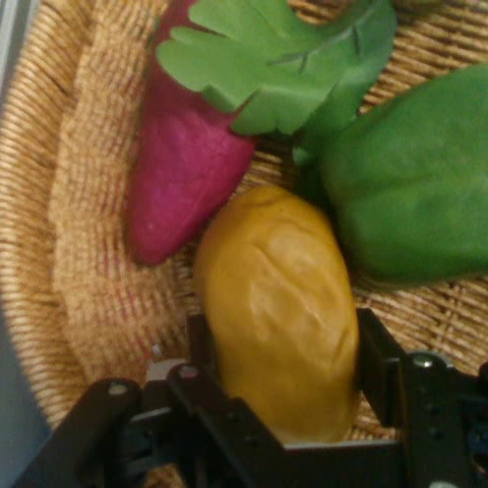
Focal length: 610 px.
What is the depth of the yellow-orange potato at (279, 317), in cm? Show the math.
Actual size ≈ 4.1 cm
Edge pixels: (212, 336), (354, 298)
Size in the image = √((354 − 212)² + (336 − 298)²) = 147 px
Depth = focal length × actual size / size in the image = 610 × 4.1 / 147 = 17.0 cm
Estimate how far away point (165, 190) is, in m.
0.222
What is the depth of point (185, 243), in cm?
24.0
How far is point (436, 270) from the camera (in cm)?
18.3
